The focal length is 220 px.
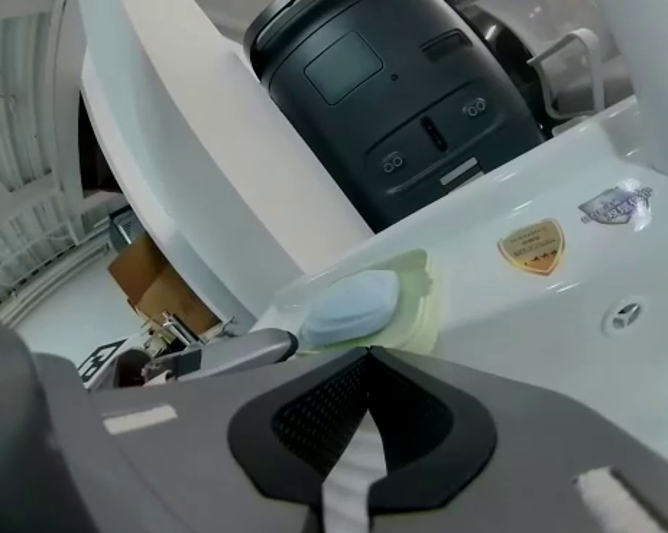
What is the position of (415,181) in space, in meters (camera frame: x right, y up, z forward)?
(0.178, 0.189, 0.439)

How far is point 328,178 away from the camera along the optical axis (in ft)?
1.462

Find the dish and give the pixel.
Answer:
[415,291]

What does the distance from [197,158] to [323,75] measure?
1.094 ft

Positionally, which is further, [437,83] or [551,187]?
[437,83]

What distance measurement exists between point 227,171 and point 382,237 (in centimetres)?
22.9

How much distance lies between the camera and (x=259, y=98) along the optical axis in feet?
1.223

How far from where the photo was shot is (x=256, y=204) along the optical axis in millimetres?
292

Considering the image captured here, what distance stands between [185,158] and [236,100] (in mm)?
150

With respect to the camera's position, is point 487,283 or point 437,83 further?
point 437,83

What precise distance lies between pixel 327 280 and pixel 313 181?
0.790 ft

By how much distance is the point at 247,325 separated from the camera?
0.528 meters

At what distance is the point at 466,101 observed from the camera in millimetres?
331

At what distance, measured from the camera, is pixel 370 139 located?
42.6 cm

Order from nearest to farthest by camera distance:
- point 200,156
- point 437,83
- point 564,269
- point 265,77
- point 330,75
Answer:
point 564,269 < point 200,156 < point 437,83 < point 330,75 < point 265,77

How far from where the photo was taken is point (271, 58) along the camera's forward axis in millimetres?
397

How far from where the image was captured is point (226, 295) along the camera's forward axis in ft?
3.548

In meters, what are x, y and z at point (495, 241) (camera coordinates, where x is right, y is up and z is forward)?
(0.100, 0.014, 0.114)
